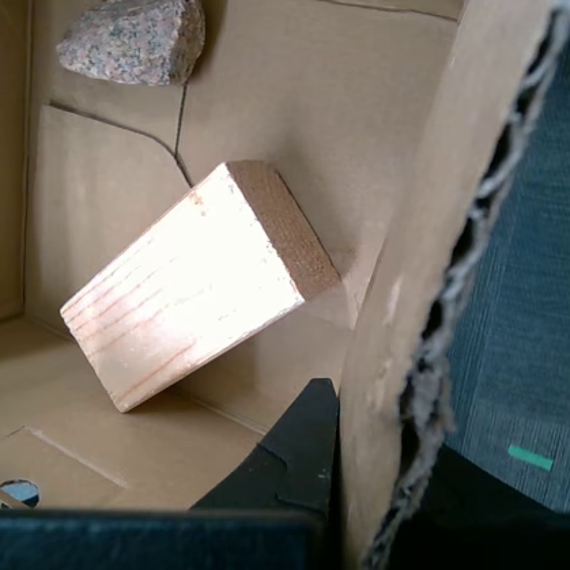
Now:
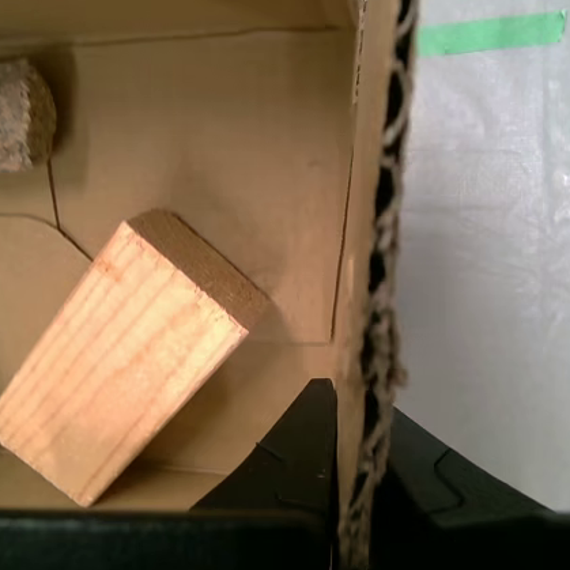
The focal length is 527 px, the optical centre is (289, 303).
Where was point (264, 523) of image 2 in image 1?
on the gripper
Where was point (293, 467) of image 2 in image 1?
on the gripper
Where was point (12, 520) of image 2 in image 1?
on the gripper
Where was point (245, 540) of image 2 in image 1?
on the gripper
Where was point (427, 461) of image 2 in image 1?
on the gripper
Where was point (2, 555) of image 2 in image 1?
on the gripper
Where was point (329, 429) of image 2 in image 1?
on the gripper
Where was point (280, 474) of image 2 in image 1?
on the gripper
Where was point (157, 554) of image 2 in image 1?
on the gripper
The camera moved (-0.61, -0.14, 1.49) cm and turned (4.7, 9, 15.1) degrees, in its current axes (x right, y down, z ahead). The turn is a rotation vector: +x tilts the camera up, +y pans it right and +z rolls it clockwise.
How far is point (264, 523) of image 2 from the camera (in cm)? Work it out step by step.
In image 1: it moves with the camera, so can't triangulate
Depth ≈ 3.4 cm
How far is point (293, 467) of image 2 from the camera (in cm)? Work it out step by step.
In image 1: it moves with the camera, so can't triangulate
Depth ≈ 6.7 cm
